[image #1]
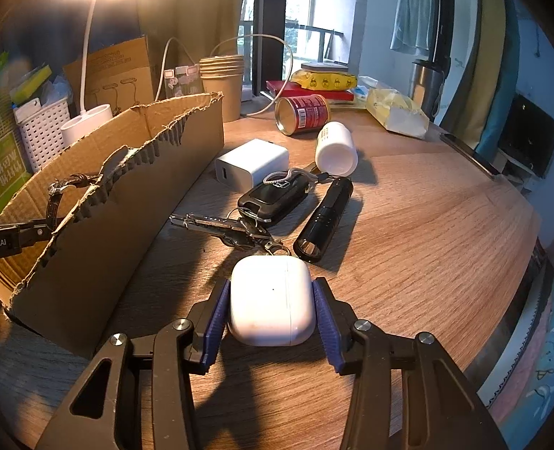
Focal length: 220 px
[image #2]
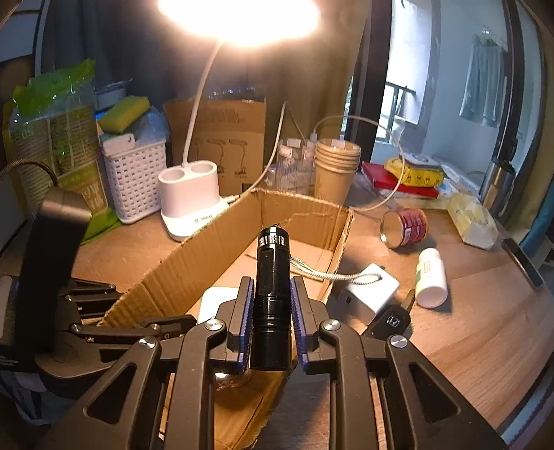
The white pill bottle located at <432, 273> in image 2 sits 214 mm from the camera.
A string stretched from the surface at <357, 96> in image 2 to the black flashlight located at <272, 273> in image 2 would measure 589 mm.
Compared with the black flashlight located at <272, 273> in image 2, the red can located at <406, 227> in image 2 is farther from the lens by 159 mm.
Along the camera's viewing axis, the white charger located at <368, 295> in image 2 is 206 mm out.
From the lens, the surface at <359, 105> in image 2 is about 511 mm away.
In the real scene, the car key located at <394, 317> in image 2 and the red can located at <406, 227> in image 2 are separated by 138 mm, point to point.
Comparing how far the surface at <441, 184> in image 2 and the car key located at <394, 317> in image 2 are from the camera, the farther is the surface at <441, 184> in image 2.
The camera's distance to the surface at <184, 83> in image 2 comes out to 346 mm.
